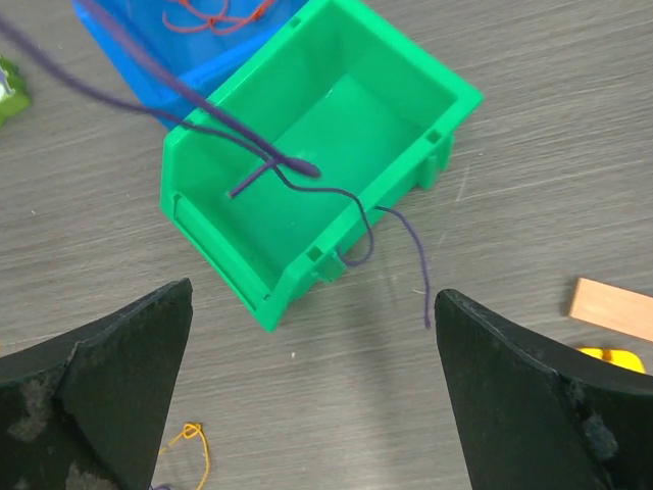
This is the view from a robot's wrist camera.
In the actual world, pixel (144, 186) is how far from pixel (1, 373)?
11.8 in

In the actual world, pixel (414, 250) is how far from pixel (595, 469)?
9.5 in

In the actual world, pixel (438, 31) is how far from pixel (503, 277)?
7.5 in

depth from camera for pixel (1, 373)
2.9 in

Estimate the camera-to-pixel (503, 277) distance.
11.5 in

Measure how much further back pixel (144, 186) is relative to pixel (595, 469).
11.2 in

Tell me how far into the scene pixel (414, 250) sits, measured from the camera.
12.0 in

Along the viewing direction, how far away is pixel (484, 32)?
12.9 in

